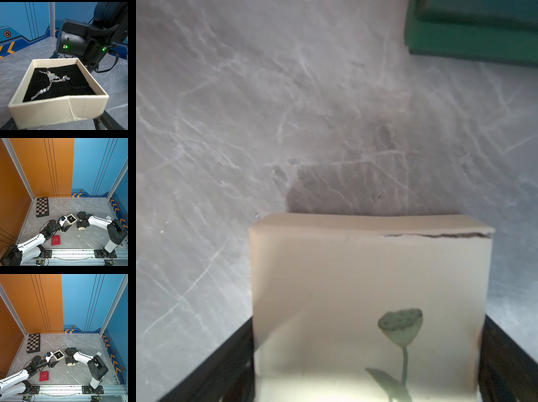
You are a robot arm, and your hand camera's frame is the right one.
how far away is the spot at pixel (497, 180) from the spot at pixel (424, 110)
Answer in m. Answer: 0.044 metres or so.
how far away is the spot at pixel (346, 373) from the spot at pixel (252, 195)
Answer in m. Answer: 0.080 metres or so.
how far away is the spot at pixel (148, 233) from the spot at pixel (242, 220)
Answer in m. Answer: 0.049 metres or so.
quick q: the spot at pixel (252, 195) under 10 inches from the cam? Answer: Yes.
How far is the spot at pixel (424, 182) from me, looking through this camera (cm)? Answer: 9.8 centimetres or so.
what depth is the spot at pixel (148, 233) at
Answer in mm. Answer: It's roughly 128 millimetres from the lens.
